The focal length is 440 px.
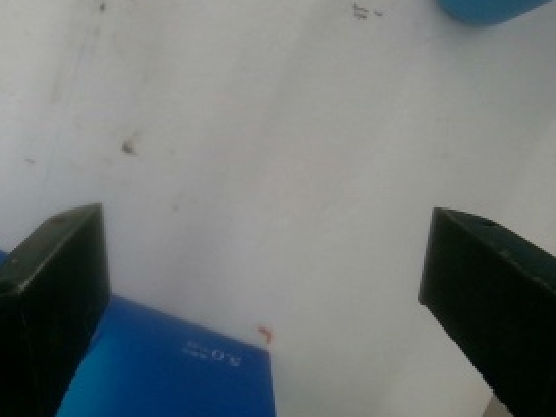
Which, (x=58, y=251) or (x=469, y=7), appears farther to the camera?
(x=469, y=7)

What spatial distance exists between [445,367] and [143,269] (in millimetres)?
190

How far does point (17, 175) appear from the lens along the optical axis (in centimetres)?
23.7

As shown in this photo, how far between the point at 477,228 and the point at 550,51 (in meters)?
0.208

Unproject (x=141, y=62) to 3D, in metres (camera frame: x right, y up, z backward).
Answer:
(-0.075, 0.080, -0.234)

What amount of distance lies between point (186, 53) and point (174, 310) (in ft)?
0.480

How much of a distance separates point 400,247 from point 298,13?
5.54 inches

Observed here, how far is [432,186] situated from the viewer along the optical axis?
0.851 feet

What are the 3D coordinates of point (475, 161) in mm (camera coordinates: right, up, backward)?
(107, 26, -259)

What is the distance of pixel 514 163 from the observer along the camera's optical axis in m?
0.262

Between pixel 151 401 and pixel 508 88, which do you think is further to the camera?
pixel 508 88

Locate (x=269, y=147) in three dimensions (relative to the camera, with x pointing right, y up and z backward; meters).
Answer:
(-0.006, 0.034, -0.248)

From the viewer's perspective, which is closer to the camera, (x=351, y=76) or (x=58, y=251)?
(x=58, y=251)

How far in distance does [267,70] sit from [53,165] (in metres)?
0.131

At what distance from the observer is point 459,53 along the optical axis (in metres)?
0.249

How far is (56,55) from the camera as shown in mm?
229

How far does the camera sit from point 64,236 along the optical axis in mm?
86

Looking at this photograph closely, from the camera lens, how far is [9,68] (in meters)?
0.228

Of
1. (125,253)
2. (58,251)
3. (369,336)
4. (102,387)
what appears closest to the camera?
(58,251)

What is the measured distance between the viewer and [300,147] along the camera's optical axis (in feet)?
0.817

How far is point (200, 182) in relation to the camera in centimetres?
24.7

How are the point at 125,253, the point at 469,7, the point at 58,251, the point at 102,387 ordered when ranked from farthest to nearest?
the point at 125,253 > the point at 469,7 > the point at 102,387 > the point at 58,251

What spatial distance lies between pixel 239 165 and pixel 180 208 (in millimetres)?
41
